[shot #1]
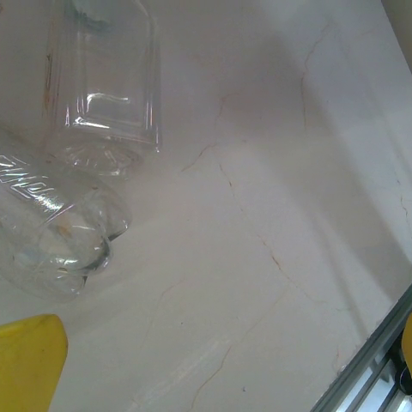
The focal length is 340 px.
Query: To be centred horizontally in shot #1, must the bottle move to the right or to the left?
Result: right
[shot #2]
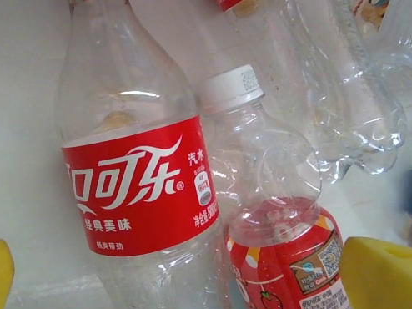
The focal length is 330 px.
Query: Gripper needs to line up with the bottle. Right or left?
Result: left
